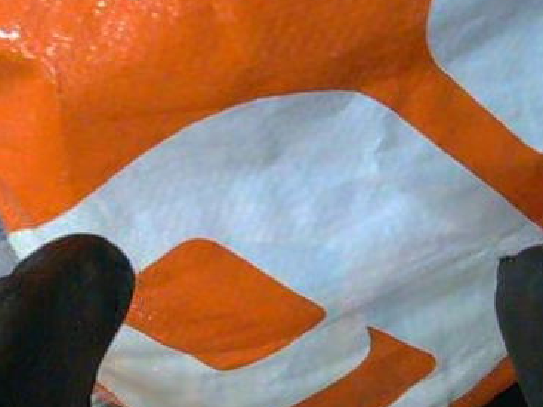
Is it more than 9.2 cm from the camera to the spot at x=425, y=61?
Yes.

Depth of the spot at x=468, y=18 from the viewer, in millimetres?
The camera is 167 mm from the spot at x=468, y=18.

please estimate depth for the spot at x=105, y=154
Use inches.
Looks like 6.6 in.

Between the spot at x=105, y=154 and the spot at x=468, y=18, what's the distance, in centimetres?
That's roughly 10.6 cm.

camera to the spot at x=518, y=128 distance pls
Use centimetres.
Maybe 19.3 cm.

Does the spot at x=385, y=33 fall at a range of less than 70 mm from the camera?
No.

